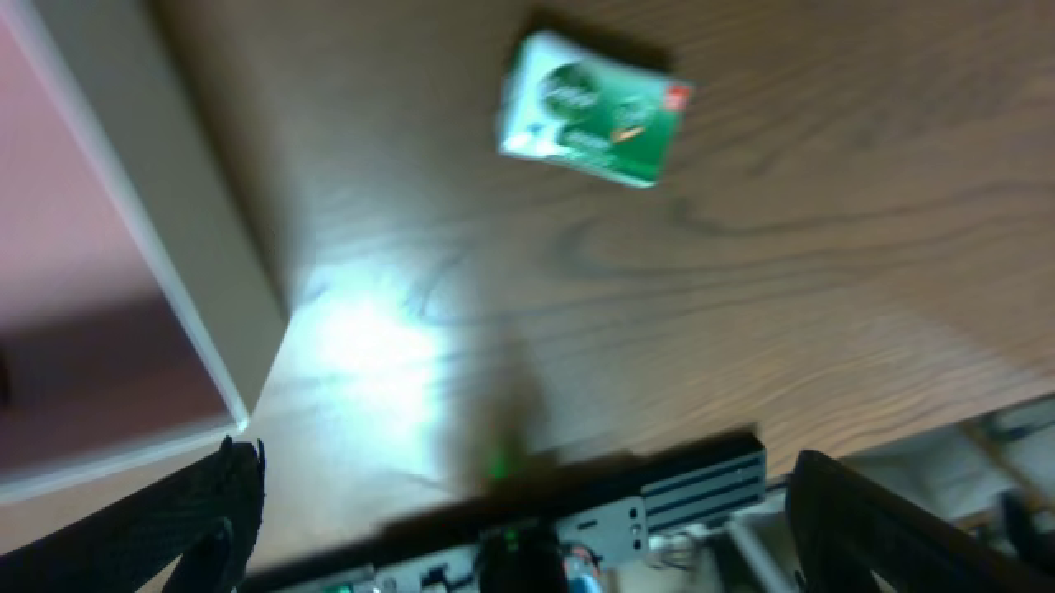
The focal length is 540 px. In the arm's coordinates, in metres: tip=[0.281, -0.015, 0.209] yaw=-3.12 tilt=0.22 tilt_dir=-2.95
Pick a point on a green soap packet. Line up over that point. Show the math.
Green soap packet: pixel (590, 107)
Going straight down, the gripper lands at: (436, 206)
Gap right in the image ≈ 0.075 m
Gap up in the image ≈ 0.053 m
Image right, in the arm's axes = (cos(yaw), sin(yaw)) = (cos(-3.12), sin(-3.12)) = (-1.000, -0.022)
Image up, in the arm's axes = (-sin(yaw), cos(yaw)) = (0.022, -1.000)
Move = gap right × image right + gap up × image up = 0.075 × (-1.000, -0.022) + 0.053 × (0.022, -1.000) = (-0.074, -0.055) m
New position = tip + move = (0.281, -0.015) + (-0.074, -0.055) = (0.207, -0.070) m
Distance to move = √((-0.074)² + (-0.055)²) = 0.092 m
Lined up before moving (within 0.02 m)? 0.092 ≥ 0.02, so no
